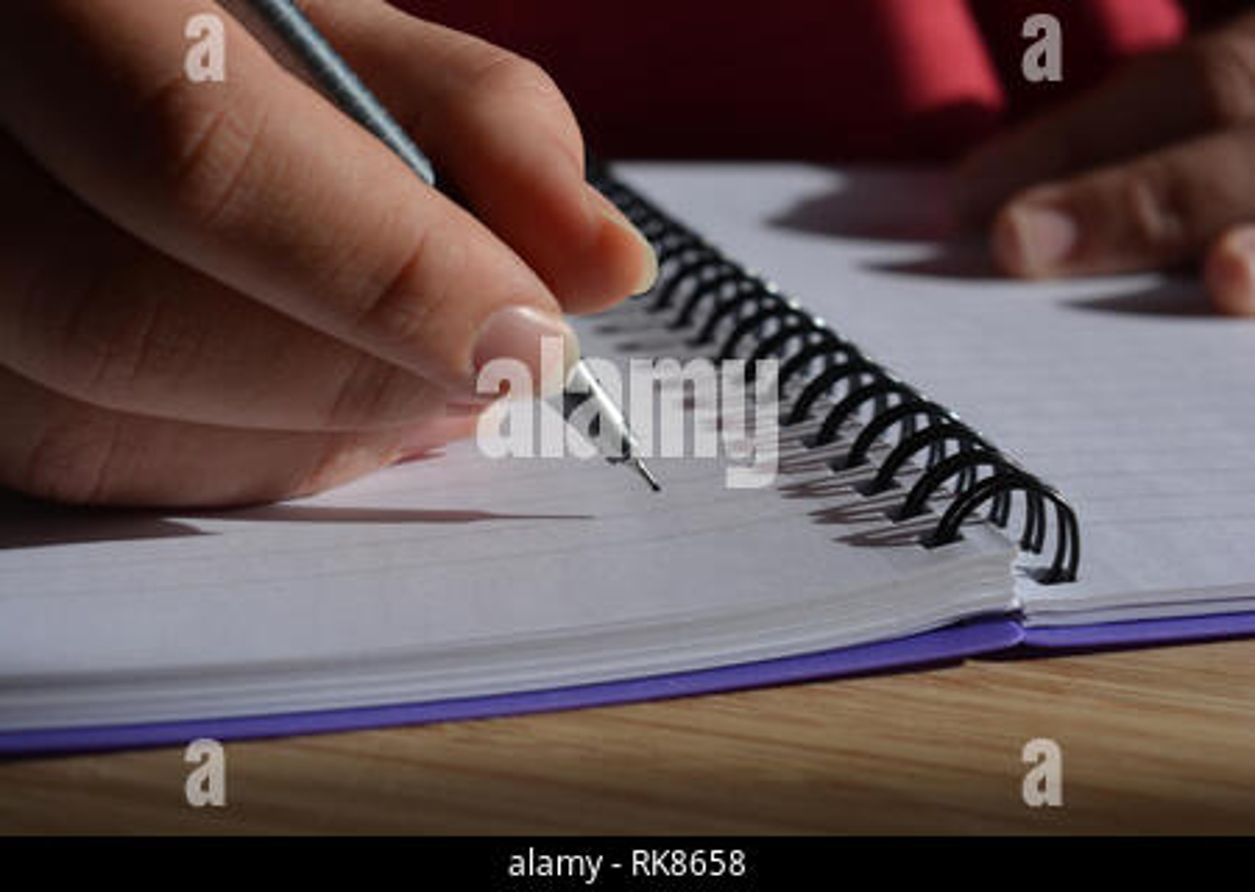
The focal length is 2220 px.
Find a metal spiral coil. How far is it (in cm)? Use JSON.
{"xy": [857, 383], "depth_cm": 33.9}
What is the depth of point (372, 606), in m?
0.272
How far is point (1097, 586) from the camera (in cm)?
28.5
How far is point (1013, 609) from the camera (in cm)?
28.1
